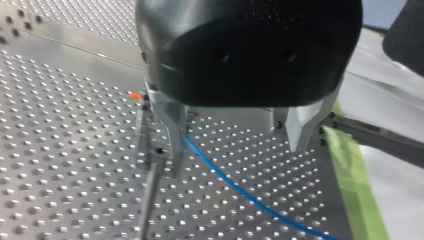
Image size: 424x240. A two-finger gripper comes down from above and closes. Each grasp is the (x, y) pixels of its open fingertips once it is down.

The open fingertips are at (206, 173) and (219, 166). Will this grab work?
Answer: Yes

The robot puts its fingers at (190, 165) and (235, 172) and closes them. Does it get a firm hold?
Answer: No

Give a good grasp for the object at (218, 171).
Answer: [[204, 174], [220, 164]]

